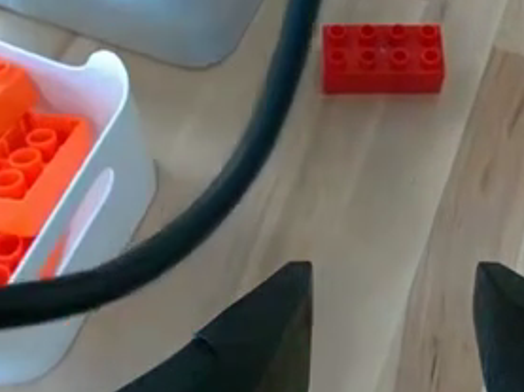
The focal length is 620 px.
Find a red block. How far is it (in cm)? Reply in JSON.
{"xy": [383, 59], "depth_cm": 31.8}
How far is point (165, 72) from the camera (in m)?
0.33
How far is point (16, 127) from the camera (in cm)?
28.4
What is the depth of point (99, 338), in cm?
27.5
